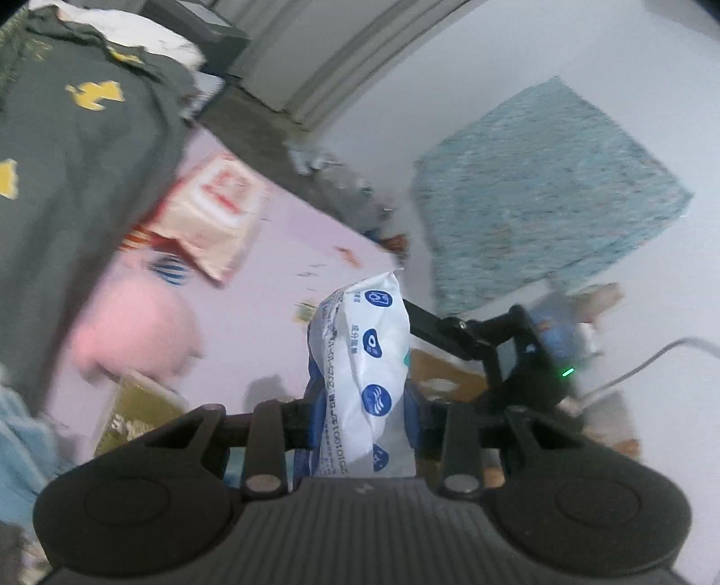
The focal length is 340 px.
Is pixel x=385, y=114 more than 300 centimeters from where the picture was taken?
no
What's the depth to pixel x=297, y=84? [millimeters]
1797 millimeters or so.
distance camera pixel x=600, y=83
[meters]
The depth is 1.159 meters.
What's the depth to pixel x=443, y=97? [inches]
It's 65.6 inches away.
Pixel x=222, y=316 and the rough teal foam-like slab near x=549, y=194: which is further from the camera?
The rough teal foam-like slab near x=549, y=194.
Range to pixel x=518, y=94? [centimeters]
Estimated at 154.8 centimeters.
